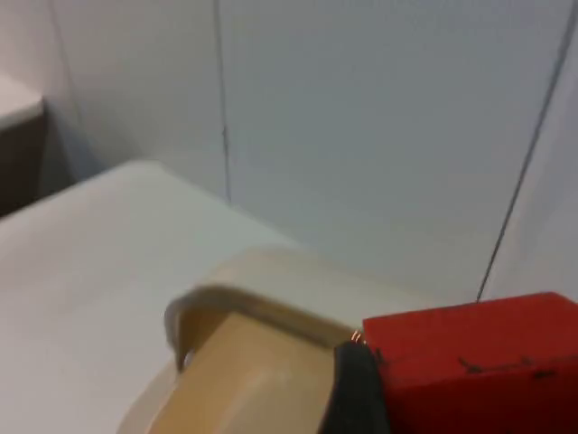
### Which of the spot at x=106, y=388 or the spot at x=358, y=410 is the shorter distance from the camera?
spot at x=358, y=410

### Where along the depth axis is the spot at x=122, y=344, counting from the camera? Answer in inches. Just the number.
25.6

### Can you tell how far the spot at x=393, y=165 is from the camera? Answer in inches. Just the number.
24.2

